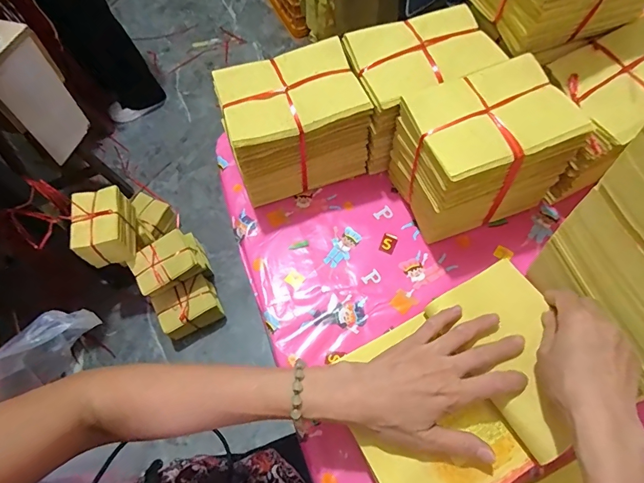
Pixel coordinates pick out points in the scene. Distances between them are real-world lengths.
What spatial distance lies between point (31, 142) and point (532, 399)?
1831mm

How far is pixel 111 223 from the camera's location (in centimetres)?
101.3

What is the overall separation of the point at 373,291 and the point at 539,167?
0.226m

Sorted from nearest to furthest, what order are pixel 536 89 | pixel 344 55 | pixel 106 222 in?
1. pixel 536 89
2. pixel 344 55
3. pixel 106 222

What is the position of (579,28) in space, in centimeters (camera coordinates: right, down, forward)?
(28.6, -23.7, 44.8)

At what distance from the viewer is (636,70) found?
439 mm

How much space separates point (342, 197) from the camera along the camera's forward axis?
0.544 meters

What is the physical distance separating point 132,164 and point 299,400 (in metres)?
1.453

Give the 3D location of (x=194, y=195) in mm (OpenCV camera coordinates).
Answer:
(-455, -166, 1444)

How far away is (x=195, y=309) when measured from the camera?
1147mm

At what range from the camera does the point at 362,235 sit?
0.520 metres

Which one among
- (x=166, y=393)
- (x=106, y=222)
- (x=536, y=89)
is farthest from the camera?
(x=106, y=222)

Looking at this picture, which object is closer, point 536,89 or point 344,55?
point 536,89

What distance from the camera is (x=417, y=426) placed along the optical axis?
1.105ft

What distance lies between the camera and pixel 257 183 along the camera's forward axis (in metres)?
0.493

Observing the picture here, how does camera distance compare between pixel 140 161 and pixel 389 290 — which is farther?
pixel 140 161

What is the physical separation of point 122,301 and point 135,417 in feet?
3.532

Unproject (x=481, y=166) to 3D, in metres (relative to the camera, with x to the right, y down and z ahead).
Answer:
(0.151, -0.072, 0.383)

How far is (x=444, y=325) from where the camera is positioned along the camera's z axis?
383 millimetres

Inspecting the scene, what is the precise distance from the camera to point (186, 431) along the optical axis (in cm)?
34.0

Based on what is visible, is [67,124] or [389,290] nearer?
[389,290]

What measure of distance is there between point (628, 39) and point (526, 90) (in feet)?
0.498

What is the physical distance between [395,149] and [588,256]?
0.236m
